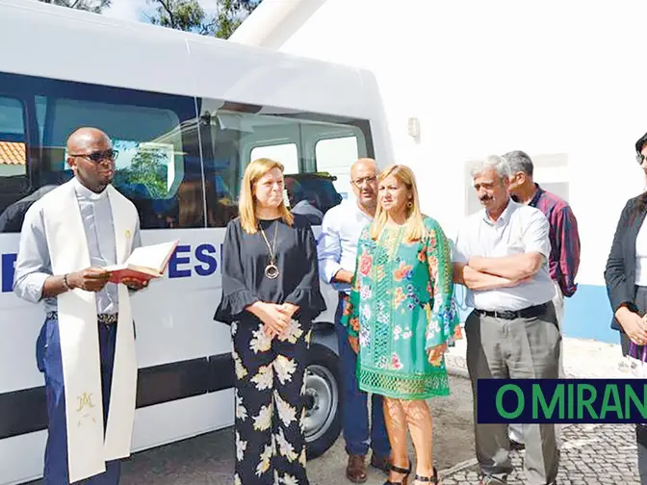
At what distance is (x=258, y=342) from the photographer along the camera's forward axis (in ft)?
10.9

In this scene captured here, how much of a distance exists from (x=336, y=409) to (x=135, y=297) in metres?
1.56

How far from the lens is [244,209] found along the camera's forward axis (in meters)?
3.31

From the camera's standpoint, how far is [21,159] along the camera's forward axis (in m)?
3.03

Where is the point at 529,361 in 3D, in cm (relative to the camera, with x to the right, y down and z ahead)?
(98, 57, 340)

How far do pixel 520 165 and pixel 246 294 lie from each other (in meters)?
1.89

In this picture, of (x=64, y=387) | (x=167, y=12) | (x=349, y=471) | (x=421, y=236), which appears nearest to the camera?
(x=64, y=387)

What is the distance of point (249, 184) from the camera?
3287 millimetres

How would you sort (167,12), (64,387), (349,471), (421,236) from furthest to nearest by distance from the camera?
(167,12), (349,471), (421,236), (64,387)

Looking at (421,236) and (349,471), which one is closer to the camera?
(421,236)

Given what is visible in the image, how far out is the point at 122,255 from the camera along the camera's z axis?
9.61ft

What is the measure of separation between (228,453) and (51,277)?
2095 millimetres

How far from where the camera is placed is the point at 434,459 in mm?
4305

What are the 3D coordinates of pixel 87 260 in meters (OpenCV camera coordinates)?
(-0.97, 0.07, 2.82)

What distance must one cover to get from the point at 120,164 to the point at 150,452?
6.45 ft

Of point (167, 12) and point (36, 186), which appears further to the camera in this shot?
point (167, 12)

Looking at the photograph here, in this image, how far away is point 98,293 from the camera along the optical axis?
114 inches

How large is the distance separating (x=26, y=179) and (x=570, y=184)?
6.46 metres

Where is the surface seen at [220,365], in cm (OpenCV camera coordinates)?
(-55, 66, 377)

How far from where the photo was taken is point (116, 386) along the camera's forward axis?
298cm

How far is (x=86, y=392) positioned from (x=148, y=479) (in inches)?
51.2

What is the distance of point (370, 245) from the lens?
3.43m

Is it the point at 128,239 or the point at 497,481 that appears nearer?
the point at 128,239
